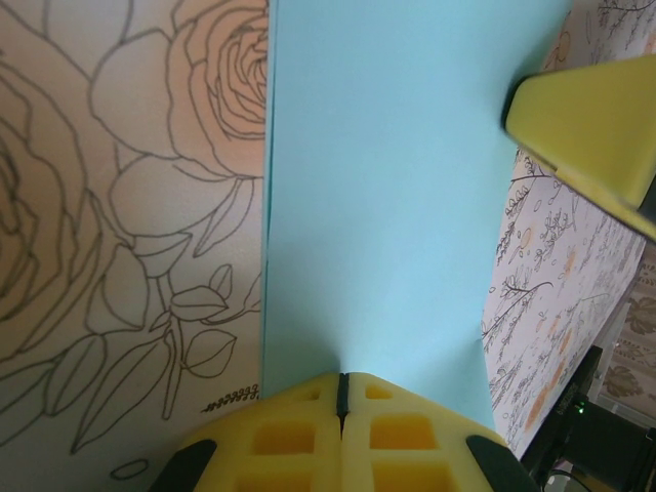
Compared with the spot at x=297, y=347, is the spot at x=456, y=165 closer to the camera? True or false? -> false
In this image, is the paper sheet at x=379, y=205 over 20 cm away from the camera? True or false? -> false
depth from camera for the spot at x=526, y=181
(in cm) A rough figure will do. Use a full sentence. -> The distance from the camera to the spot at x=526, y=181 is 14 cm.
Is the spot at x=333, y=431 or the spot at x=534, y=240 the nearer one? Use a full sentence. -> Looking at the spot at x=333, y=431 and the spot at x=534, y=240, what sits nearer the lens is the spot at x=333, y=431.
Along the viewing direction, how far away is the spot at x=330, y=130? (in cm) A rough figure will do. Use a full sentence. -> From the lens, the spot at x=330, y=130 is about 7 cm away.
How far is the spot at x=135, y=459 from me, looking through this camera? (in cm) A rough figure will do. Use a full sentence. -> The picture puts the spot at x=135, y=459 at a depth of 6 cm.
How far do you reckon the spot at x=333, y=431 is from the paper sheet at x=379, y=205? (in cm) A rough figure will do. Use a full sentence. -> Going straight from the spot at x=333, y=431 to the paper sheet at x=379, y=205 covers 4 cm.
